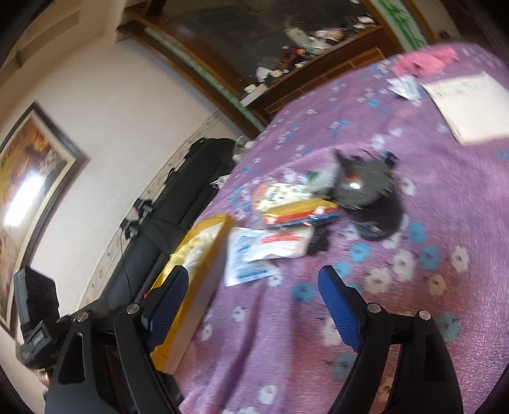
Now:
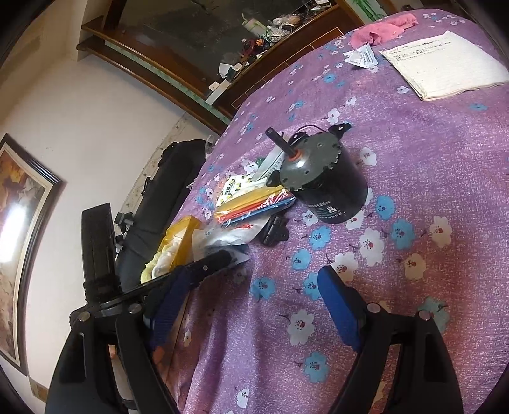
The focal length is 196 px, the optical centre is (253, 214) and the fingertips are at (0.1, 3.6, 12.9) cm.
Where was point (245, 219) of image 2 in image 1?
[290, 226]
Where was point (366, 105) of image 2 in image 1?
[409, 138]
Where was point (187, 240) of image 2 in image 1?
[220, 237]
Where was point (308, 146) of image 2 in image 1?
[364, 171]
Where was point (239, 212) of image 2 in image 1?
[285, 219]
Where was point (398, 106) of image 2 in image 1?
[436, 144]
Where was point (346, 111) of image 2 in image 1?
[389, 140]
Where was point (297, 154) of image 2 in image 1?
[354, 177]
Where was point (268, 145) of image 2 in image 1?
[312, 158]
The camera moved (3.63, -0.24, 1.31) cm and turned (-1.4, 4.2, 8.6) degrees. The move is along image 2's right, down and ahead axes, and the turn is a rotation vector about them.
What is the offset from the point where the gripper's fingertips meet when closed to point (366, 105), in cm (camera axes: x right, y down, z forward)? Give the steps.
Same point in image 1: (409, 138)
Lens distortion: too large to triangulate
Estimated depth: about 17.1 cm
Right of the camera: about 13.0 cm
Down from the camera: about -12.4 cm
From the fingertips = (right, down, depth) - fingertips = (13.0, -12.4, 17.1) - (0.1, 3.6, 12.9) = (12.9, -16.0, 4.2) cm
If I closed now, would that point be between the fingertips? no
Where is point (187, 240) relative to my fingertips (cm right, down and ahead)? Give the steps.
Same point in image 1: (220, 237)
Lens distortion: too large to triangulate
Estimated depth: about 30.3 cm
Right of the camera: about -10.7 cm
Down from the camera: about 4.2 cm
From the fingertips = (right, down, depth) - fingertips = (-10.7, 4.2, 30.3) - (0.1, 3.6, 12.9) = (-10.8, 0.6, 17.4) cm
If I closed now, would that point be between the fingertips? no
